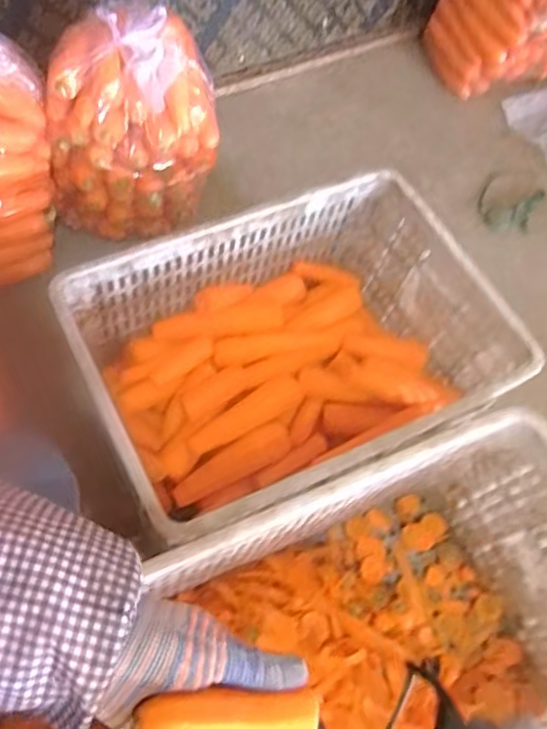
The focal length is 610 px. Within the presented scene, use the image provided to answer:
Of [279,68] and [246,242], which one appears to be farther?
[279,68]

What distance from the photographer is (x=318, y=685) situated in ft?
2.31

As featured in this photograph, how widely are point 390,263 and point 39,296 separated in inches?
20.99

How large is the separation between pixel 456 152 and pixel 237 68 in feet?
1.48

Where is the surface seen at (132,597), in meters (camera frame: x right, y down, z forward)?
(-0.074, 0.122, 0.314)

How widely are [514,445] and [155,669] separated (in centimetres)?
51.0

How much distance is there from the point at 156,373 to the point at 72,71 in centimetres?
39.9

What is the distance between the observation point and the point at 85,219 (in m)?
0.95

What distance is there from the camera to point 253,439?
810mm

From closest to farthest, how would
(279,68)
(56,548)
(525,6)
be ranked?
(56,548) → (525,6) → (279,68)

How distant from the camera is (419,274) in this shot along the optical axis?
86.3 cm

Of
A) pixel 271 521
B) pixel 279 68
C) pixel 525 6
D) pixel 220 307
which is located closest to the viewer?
pixel 271 521

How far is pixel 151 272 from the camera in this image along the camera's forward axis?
75.0 cm

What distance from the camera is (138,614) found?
1.055ft

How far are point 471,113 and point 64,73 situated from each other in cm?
83.3

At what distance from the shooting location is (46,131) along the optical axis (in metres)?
0.79

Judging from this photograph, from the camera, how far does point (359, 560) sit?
32.97 inches

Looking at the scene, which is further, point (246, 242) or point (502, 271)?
point (502, 271)

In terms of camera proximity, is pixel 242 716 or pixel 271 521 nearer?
pixel 242 716

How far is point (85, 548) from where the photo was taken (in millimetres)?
321

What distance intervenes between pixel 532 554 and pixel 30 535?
615 mm

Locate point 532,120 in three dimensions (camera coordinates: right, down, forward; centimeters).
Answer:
(50.2, -47.8, 124.3)

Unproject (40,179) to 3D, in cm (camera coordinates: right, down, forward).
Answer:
(-32.1, -25.5, 80.8)
